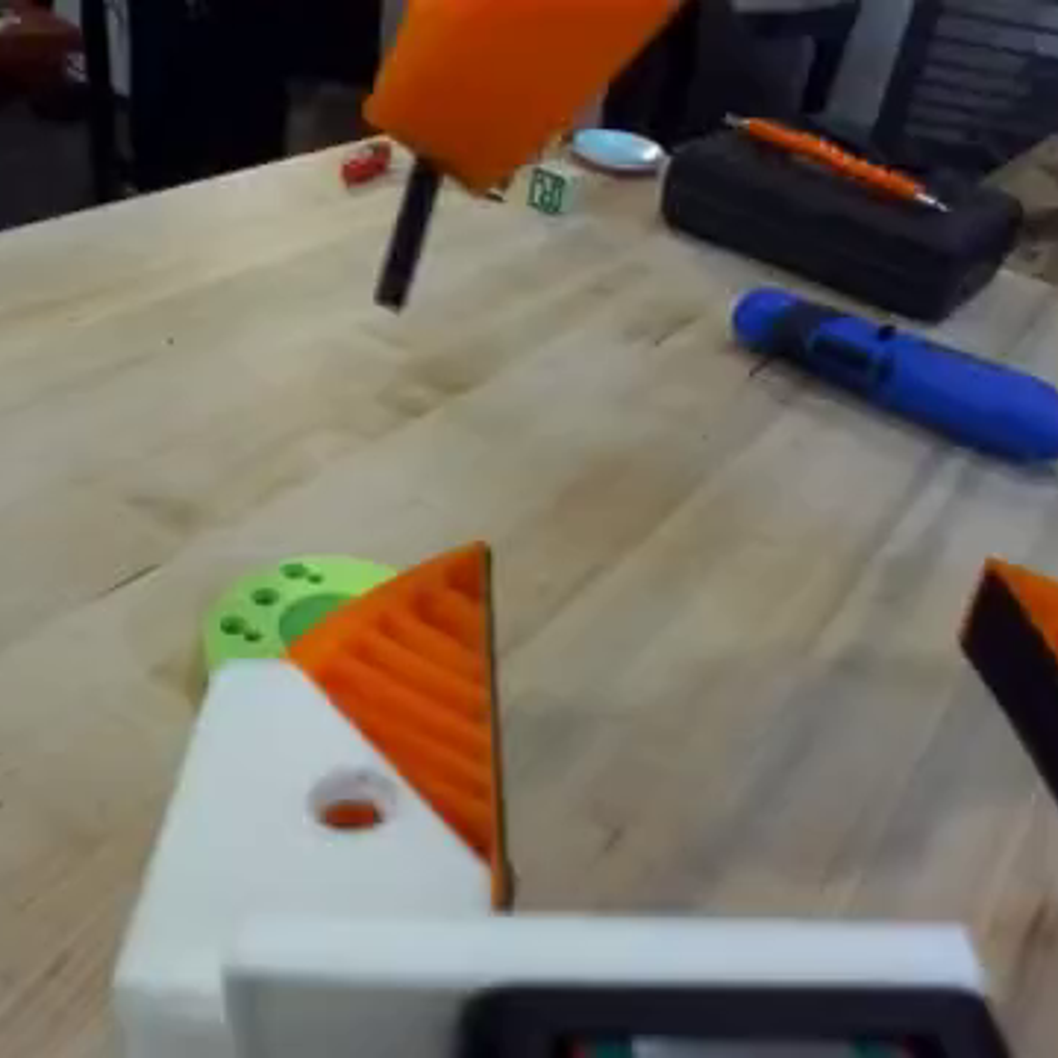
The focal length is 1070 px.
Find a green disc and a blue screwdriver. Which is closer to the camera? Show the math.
Green disc: at (286, 598), depth ≈ 39.6 cm
Blue screwdriver: at (950, 392), depth ≈ 59.6 cm
Depths: 39.6 < 59.6
Closer to the camera: green disc
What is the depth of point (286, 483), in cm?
48.9
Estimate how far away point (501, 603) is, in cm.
44.1
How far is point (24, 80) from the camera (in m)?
3.31
